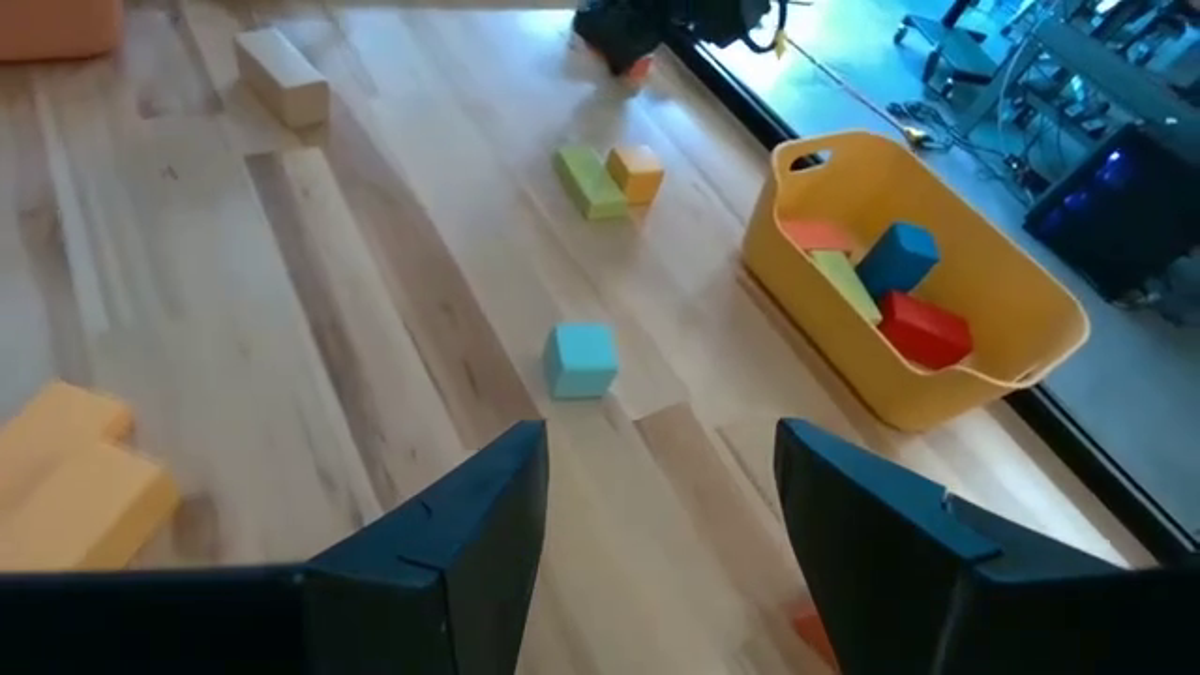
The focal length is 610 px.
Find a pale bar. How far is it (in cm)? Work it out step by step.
Position in the image: (284, 77)
Endpoints: (261, 99), (303, 57)
Span in the image = sqrt((303 - 261)^2 + (99 - 57)^2) = 59 px
Physical span ≈ 3.8 cm
Depth = focal length * physical span / span in the image = 610 * 3.8 / 59 = 39.3 cm
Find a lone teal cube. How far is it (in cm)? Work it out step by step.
Position in the image: (584, 357)
Endpoints: (581, 323), (581, 398)
Span in the image = 398 - 323 = 75 px
Physical span ≈ 3.9 cm
Depth = focal length * physical span / span in the image = 610 * 3.9 / 75 = 31.7 cm
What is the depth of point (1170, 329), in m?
2.379
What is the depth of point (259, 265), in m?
0.315
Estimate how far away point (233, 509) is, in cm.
24.4
